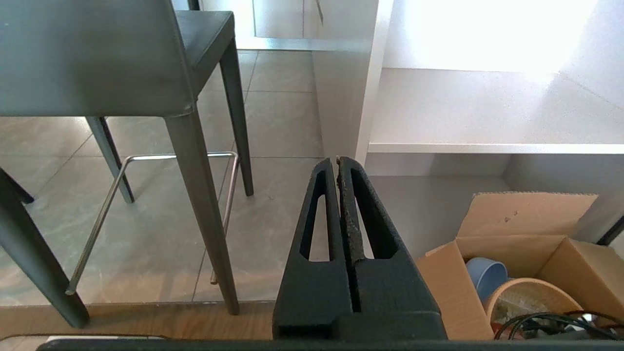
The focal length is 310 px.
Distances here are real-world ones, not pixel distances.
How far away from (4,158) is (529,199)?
5.557 feet

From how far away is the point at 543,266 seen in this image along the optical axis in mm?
718

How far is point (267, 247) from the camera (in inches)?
35.40

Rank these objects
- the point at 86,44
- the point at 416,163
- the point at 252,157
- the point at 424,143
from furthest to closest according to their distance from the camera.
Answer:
the point at 252,157
the point at 416,163
the point at 424,143
the point at 86,44

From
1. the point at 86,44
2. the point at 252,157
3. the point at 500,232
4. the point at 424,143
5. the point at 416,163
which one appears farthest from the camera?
the point at 252,157

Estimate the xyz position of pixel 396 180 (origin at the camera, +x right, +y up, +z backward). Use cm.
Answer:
(25.1, -1.0, -97.1)

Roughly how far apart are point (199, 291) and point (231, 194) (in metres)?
0.351

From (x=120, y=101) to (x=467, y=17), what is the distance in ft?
2.288

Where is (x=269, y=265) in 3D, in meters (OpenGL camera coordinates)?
(-0.124, -0.243, -0.854)

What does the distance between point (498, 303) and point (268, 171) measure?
80.7 centimetres

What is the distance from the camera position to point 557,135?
537mm

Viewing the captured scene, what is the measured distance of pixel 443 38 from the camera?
711 mm

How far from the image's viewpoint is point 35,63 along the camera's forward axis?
366mm

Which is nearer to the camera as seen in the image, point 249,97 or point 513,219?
point 513,219

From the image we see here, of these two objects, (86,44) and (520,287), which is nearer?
(86,44)

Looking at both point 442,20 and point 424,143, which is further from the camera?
point 442,20

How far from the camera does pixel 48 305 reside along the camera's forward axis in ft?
2.435

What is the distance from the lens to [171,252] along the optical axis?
874 millimetres

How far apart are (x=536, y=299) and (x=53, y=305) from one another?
1016mm

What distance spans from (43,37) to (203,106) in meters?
1.232

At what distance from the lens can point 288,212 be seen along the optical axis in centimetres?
100.6

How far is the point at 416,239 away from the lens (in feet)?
2.604

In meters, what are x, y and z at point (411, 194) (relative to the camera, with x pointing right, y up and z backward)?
(0.284, -0.053, -0.922)
